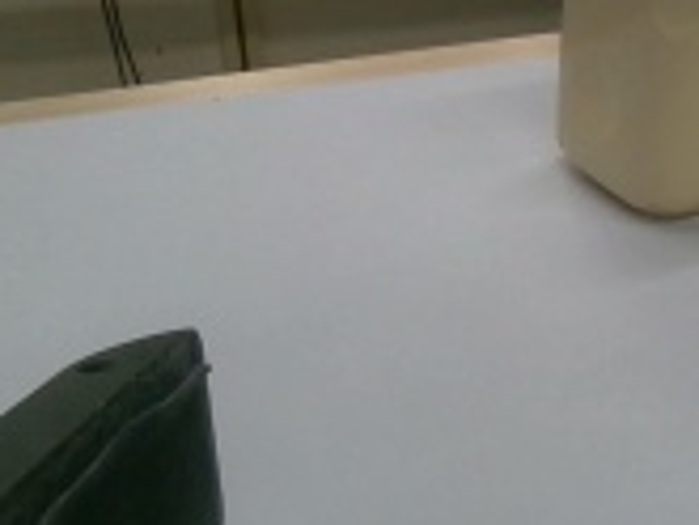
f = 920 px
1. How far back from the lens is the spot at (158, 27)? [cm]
Close to 152.1 centimeters.
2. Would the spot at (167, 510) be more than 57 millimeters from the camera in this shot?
yes
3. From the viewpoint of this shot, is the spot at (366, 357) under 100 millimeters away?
no
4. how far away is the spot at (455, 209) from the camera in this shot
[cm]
36.1 centimeters or so.
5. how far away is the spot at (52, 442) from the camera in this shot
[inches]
Roughly 3.0 inches from the viewpoint.
